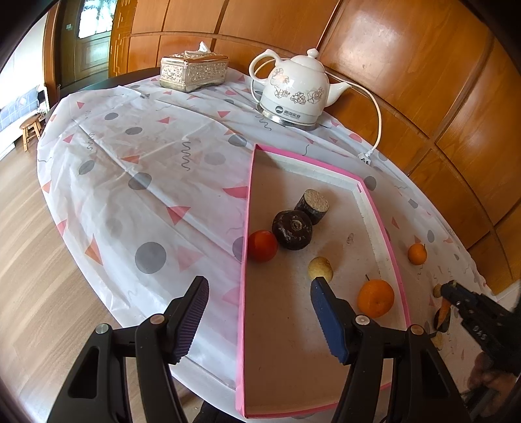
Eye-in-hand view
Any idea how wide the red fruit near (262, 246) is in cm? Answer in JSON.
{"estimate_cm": 2.7}

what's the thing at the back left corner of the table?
a decorative tissue box

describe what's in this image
Black grippers reach over a table with a patterned cloth, where a pink-rimmed tray holds several fruit-like items, with a floral kettle and a tissue box farther back.

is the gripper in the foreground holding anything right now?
No, the black jaws are open and there's nothing between them.

